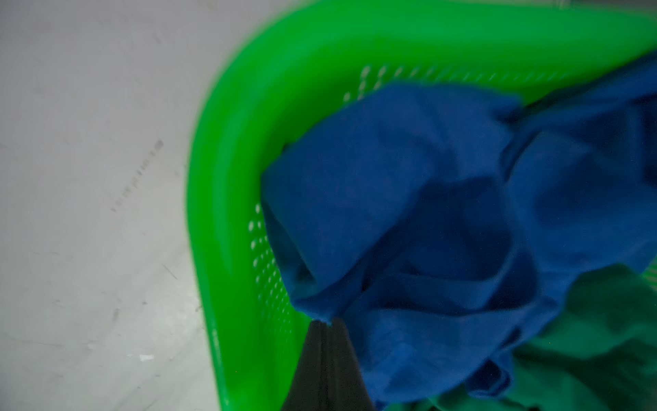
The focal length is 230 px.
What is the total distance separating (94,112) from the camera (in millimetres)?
144

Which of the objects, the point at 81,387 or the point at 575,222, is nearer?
the point at 575,222

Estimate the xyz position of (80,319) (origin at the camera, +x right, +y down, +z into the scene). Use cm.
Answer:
(-17.5, 7.8, 16.5)

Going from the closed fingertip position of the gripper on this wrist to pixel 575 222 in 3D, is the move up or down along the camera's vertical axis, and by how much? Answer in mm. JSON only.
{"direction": "up", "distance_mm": 42}

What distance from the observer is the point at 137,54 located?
0.143 m

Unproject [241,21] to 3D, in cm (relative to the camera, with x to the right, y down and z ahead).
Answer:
(-5.5, -11.2, 15.1)

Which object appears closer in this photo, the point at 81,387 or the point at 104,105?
the point at 104,105

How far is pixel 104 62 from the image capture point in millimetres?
141

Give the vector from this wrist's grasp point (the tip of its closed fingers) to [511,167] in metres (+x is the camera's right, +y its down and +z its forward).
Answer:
(0.089, -0.067, 0.015)

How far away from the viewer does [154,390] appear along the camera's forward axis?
0.186 meters

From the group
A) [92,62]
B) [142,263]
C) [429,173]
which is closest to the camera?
[429,173]

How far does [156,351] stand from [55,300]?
2.91 inches

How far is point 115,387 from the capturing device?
179mm

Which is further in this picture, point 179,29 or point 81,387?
point 81,387

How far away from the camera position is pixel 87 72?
14.0cm

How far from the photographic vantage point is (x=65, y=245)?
154 millimetres

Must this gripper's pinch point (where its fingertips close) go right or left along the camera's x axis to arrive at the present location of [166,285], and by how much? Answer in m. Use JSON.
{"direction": "left", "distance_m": 0.120}

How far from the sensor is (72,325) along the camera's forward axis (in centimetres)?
16.4

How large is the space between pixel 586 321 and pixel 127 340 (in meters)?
0.291

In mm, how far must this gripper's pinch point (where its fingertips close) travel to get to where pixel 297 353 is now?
81

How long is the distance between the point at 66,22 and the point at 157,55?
0.155ft

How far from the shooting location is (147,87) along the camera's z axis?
148mm

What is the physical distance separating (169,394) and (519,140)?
29.3 centimetres

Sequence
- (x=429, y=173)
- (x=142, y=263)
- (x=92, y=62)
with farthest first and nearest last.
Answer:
1. (x=142, y=263)
2. (x=92, y=62)
3. (x=429, y=173)

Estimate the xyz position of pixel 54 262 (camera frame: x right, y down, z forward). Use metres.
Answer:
(-0.182, 0.037, 0.155)

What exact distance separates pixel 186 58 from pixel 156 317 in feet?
0.576

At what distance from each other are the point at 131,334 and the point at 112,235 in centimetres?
7.3
